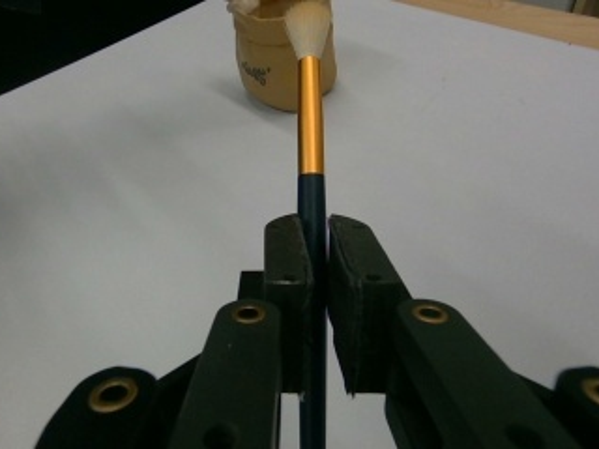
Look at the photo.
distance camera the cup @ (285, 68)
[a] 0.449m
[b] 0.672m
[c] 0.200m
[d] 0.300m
d
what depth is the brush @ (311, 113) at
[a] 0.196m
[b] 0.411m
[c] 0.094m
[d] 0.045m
c
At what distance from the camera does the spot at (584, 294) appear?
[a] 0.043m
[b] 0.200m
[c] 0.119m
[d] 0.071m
b
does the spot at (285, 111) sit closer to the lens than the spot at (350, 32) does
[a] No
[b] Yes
b
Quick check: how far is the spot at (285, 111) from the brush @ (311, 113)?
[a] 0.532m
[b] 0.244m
b
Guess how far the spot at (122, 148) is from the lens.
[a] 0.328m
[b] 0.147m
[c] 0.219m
a
